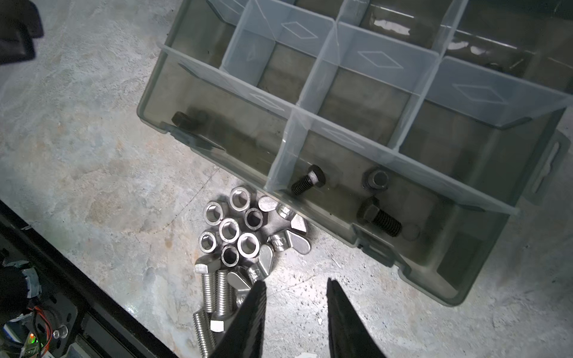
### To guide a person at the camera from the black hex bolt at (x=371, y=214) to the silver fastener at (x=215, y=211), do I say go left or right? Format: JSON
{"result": "left"}

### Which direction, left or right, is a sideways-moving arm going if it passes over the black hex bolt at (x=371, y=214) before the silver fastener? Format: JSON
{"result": "left"}

